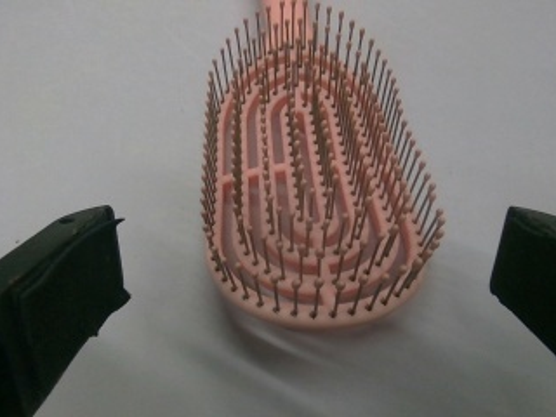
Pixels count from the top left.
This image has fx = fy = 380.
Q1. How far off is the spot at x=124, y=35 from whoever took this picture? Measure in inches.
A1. Approximately 8.0 inches.

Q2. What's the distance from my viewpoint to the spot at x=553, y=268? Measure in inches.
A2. Approximately 2.8 inches.

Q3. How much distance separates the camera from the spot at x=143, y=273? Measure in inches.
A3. Approximately 5.0 inches.

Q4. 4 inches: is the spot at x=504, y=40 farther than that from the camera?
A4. Yes.

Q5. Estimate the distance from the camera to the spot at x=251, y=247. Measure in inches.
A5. Approximately 4.4 inches.

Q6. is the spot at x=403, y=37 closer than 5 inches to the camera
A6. No.

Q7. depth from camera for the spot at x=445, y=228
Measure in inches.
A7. Approximately 5.3 inches.

